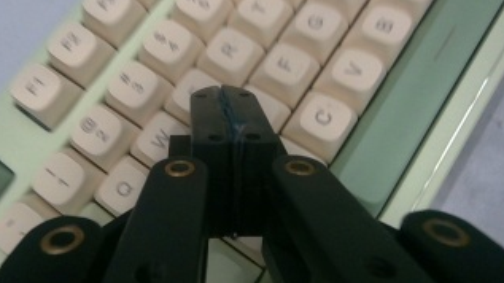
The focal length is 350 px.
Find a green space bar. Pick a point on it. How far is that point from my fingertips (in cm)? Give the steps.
Where the fingertips would meet: at (217, 123), depth ≈ 10.8 cm
Green space bar: at (374, 158), depth ≈ 10.0 cm
Ahead = object depth - fingertip depth = 10.0 - 10.8 = -0.8 cm
Right of the fingertips ≈ 4.5 cm
Down from the fingertips ≈ 1.0 cm
Straight-line distance = sqrt(ahead^2 + right^2 + down^2) = sqrt((-0.8)^2 + 4.5^2 + 1.0^2) = 4.7 cm
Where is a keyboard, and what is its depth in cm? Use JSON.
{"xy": [366, 35], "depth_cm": 11.0}
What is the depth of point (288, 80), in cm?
10.9
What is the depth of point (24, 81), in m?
0.115
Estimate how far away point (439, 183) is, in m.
0.103
